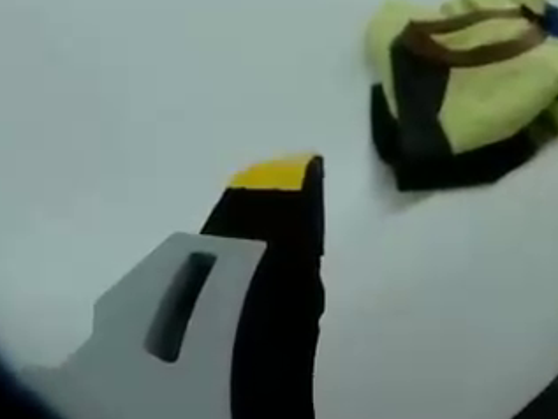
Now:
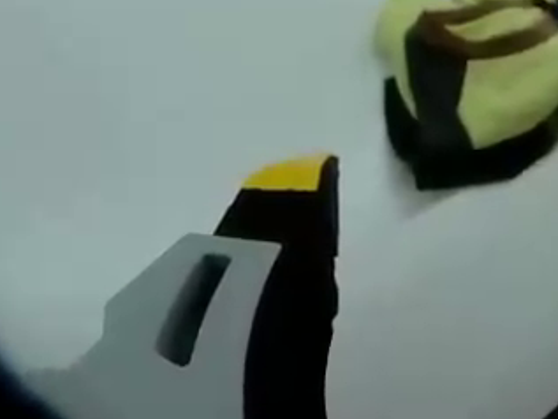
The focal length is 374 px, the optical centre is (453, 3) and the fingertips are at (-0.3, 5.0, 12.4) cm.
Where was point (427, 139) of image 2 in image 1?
[407, 143]
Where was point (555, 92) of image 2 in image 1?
[536, 101]
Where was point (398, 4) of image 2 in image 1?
[389, 13]
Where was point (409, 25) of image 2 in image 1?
[395, 35]
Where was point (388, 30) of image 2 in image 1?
[376, 39]
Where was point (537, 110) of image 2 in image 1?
[518, 117]
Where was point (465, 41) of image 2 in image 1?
[449, 50]
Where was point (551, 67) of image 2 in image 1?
[533, 77]
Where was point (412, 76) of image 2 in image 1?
[397, 83]
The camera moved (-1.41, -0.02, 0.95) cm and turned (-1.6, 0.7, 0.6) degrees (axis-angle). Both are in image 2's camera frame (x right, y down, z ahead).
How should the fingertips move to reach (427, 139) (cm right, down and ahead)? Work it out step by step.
Same point in image 1: (407, 143)
Lens distortion: small
With the camera's turn undone = (407, 143) rotated by (1.6, -0.7, -0.6) degrees = (404, 132)
Disparity in x = 404 - 427 = -23 px
Pixels from centre = 404 - 453 = -49 px
Depth = (focal length · move right - pixels from centre · move ahead) / disparity = (374 · (-1.41) - (-49) · 0.95) / (-23) = (-527.34 - (-46.55)) / (-23) = -480.79 / (-23) = 20.9 cm
Right of the camera ≈ -1.5 cm
Down from the camera ≈ 8.0 cm
From the fingertips = (right, down, depth) - fingertips = (-1.5, 8.0, 20.9) - (-0.3, 5.0, 12.4) = (-1.2, 3.0, 8.5) cm
Is that point where the fingertips would close? no
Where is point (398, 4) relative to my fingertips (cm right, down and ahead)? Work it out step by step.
Same point in image 1: (389, 13)
Lens distortion: small
With the camera's turn undone = (389, 13) rotated by (1.6, -0.7, -0.6) degrees = (384, 3)
Disparity in x = 384 - 398 = -14 px
Pixels from centre = 384 - 453 = -69 px
Depth = (focal length · move right - pixels from centre · move ahead) / disparity = (374 · (-1.41) - (-69) · 0.95) / (-14) = (-527.34 - (-65.55)) / (-14) = -461.79 / (-14) = 33.0 cm
Right of the camera = (x - centre x) · depth / focal length = (398 - 453) · 33.0 / 374 = -4.9 cm
Down from the camera = (y - centre y) · depth / focal length = (4 - 3) · 33.0 / 374 = 0.1 cm
From the fingertips = (right, down, depth) - fingertips = (-4.9, 0.1, 33.0) - (-0.3, 5.0, 12.4) = (-4.6, -4.9, 20.6) cm
Is that point where the fingertips would close? no
